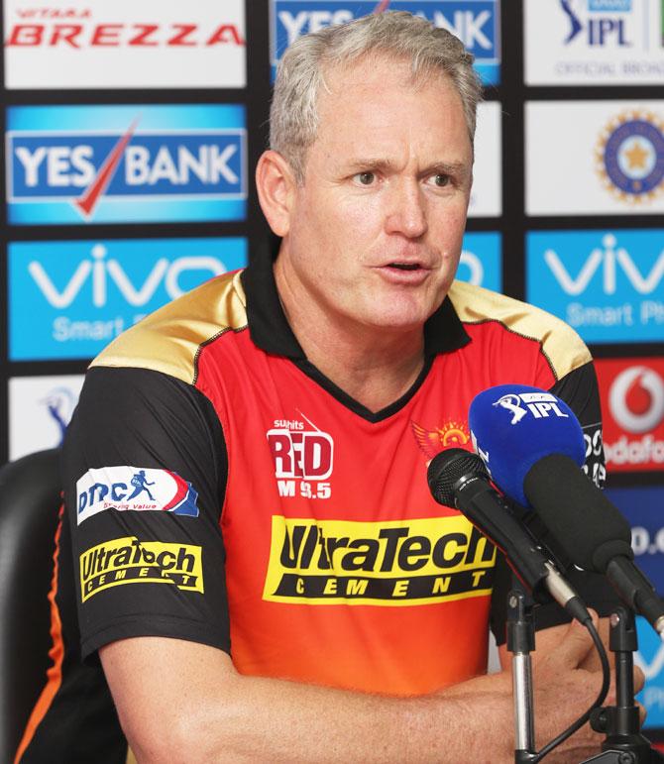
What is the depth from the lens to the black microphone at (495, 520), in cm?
346.6
